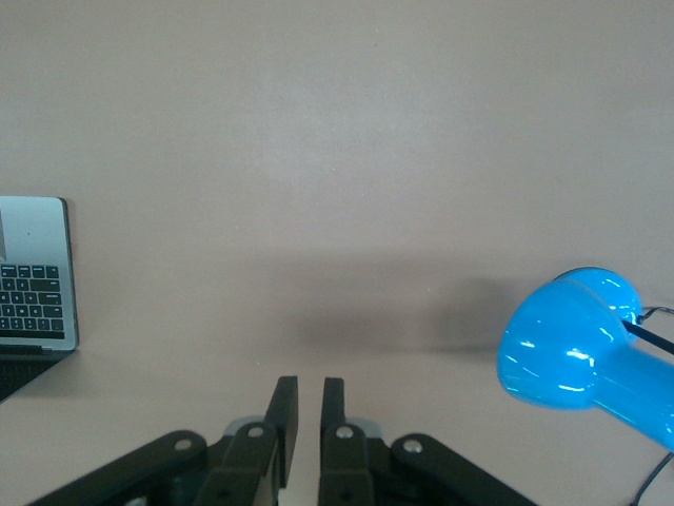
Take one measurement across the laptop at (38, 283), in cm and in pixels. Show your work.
Physical size ~ 22.8 cm
Edge pixels: (38, 197), (38, 374)
Size in pixels = 374 - 197 = 177 px
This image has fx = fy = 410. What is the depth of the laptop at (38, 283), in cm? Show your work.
Distance = focal length * physical size / size in pixels = 410 * 22.8 / 177 = 52.8 cm
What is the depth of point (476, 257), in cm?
53.9
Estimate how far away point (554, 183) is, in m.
0.52
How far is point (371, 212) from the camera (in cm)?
53.1
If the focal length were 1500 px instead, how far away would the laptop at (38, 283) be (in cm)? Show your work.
Distance = focal length * physical size / size in pixels = 1500 * 22.8 / 177 = 193.2 cm
